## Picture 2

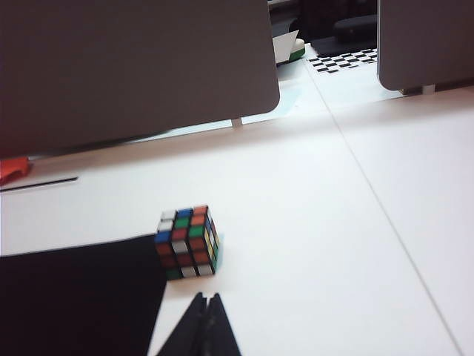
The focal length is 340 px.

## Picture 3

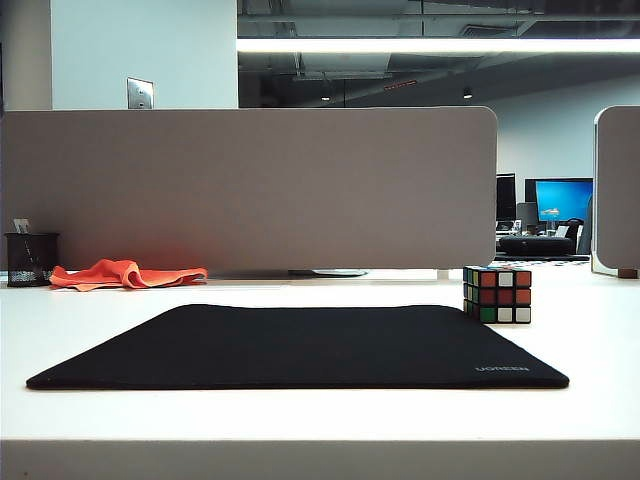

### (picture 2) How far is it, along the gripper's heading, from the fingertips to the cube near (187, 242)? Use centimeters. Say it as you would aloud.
Twenty-one centimetres.

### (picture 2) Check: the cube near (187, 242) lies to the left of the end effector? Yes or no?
Yes.

